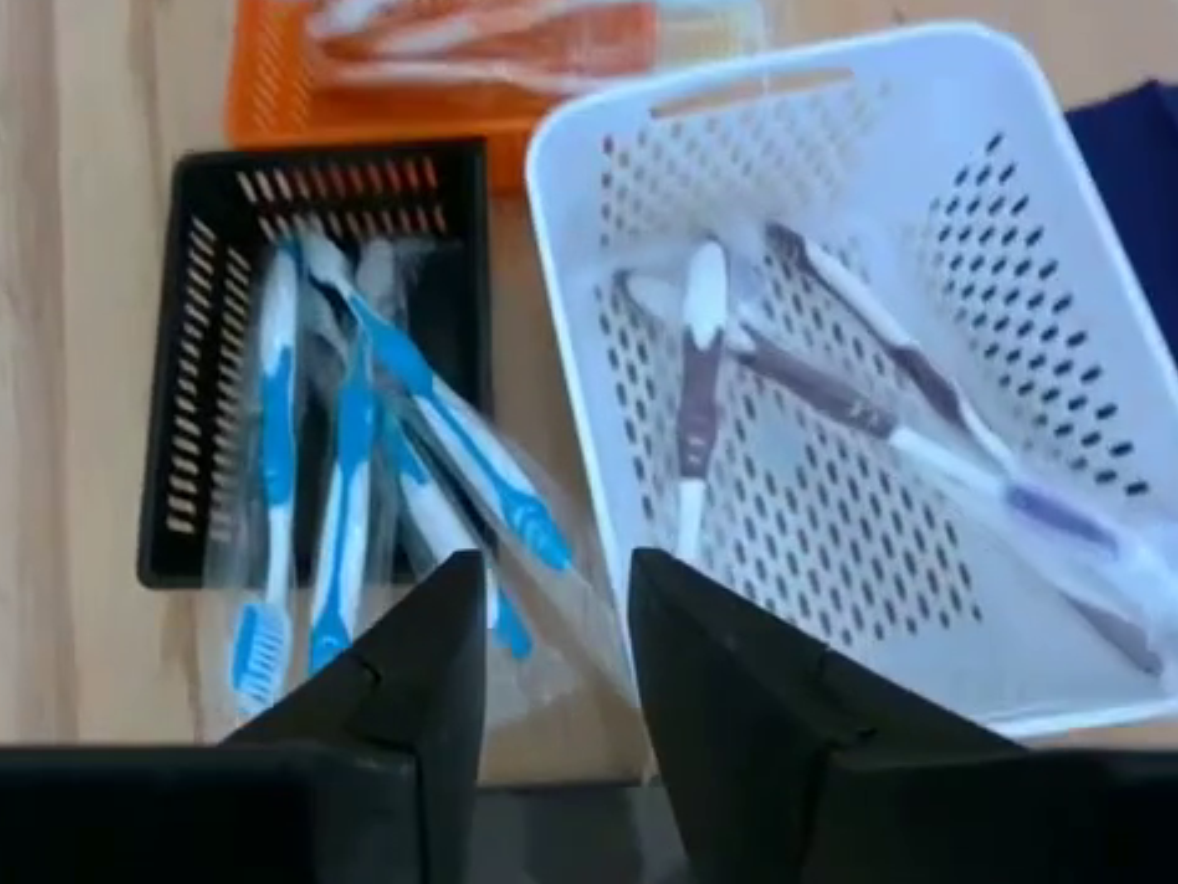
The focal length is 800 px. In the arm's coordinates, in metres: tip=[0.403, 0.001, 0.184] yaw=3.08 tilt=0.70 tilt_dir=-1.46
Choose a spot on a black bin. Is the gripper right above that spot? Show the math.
Black bin: at (187, 401)
Going straight down, the gripper lands at: (575, 642)
Gap right in the picture ≈ -0.128 m
Gap up in the picture ≈ 0.082 m
Picture right, in the arm's axes = (cos(yaw), sin(yaw)) = (cos(3.08), sin(3.08)) = (-0.998, 0.062)
Picture up, in the arm's axes = (-sin(yaw), cos(yaw)) = (-0.062, -0.998)
Move = gap right * picture right + gap up * picture up = -0.128 * (-0.998, 0.062) + 0.082 * (-0.062, -0.998) = (0.123, -0.090) m
Goal = tip + move = (0.403, 0.001) + (0.123, -0.090) = (0.526, -0.089) m
Distance to move = sqrt(0.123^2 + (-0.090)^2) = 0.152 m
Lined up (within 0.02 m)? 0.152 >= 0.02, so no
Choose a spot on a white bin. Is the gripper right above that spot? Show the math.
White bin: at (1069, 289)
Going straight down, the gripper lands at: (575, 642)
Gap right in the picture ≈ 0.141 m
Gap up in the picture ≈ 0.096 m
Picture right, in the arm's axes = (cos(yaw), sin(yaw)) = (cos(3.08), sin(3.08)) = (-0.998, 0.062)
Picture up, in the arm's axes = (-sin(yaw), cos(yaw)) = (-0.062, -0.998)
Move = gap right * picture right + gap up * picture up = 0.141 * (-0.998, 0.062) + 0.096 * (-0.062, -0.998) = (-0.147, -0.087) m
Goal = tip + move = (0.403, 0.001) + (-0.147, -0.087) = (0.256, -0.086) m
Distance to move = sqrt((-0.147)^2 + (-0.087)^2) = 0.171 m
Lined up (within 0.02 m)? 0.171 >= 0.02, so no
